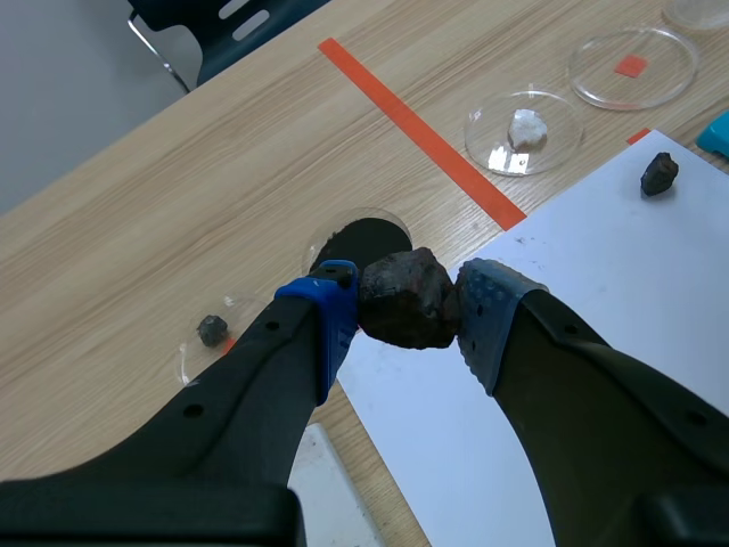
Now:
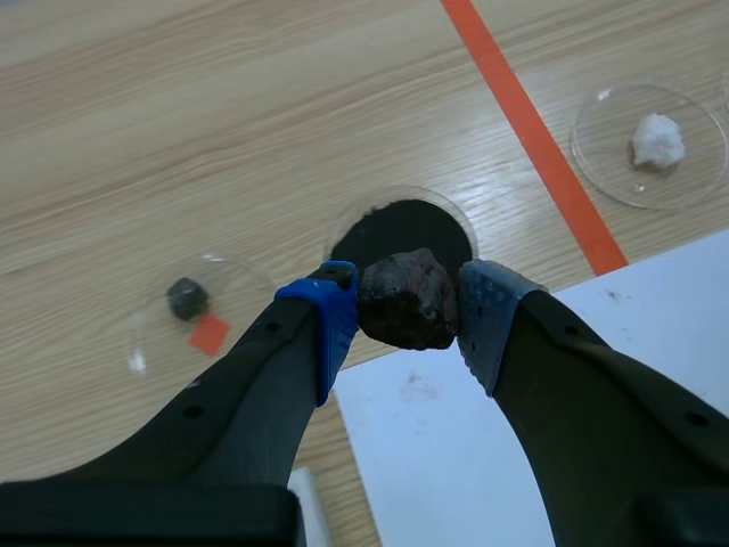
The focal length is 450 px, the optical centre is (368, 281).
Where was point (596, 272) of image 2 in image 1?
[504, 229]
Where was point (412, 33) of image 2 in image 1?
[339, 110]
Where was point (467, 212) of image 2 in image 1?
[401, 215]
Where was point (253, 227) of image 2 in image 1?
[251, 271]
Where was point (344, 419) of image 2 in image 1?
[341, 383]
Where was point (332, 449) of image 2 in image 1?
[337, 407]
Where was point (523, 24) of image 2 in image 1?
[415, 80]
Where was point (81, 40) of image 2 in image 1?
[111, 184]
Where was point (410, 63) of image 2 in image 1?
[341, 129]
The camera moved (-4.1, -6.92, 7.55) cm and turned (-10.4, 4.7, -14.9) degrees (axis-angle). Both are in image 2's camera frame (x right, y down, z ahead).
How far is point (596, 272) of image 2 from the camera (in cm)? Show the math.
Match in image 1: (504, 229)
Lens distortion: small
With the camera's turn undone = (504, 229) rotated by (10.4, -4.7, 14.9) degrees = (488, 180)
Disparity in x = 488 − 596 = -108 px
Pixels from centre = 488 − 368 = 120 px
Depth = (focal length × move right − pixels from centre × move ahead) / disparity = (450 × (-4.1) − 120 × 7.55) / (-108) = (-1845 − 906) / (-108) = -2751 / (-108) = 25.5 cm
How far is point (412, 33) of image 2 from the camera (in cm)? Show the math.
Match in image 1: (339, 110)
Lens distortion: small
With the camera's turn undone = (339, 110) rotated by (10.4, -4.7, 14.9) degrees = (358, 1)
Disparity in x = 358 − 412 = -54 px
Pixels from centre = 358 − 368 = -10 px
Depth = (focal length × move right − pixels from centre × move ahead) / disparity = (450 × (-4.1) − (-10) × 7.55) / (-54) = (-1845 − (-75.5)) / (-54) = -1769.5 / (-54) = 32.8 cm
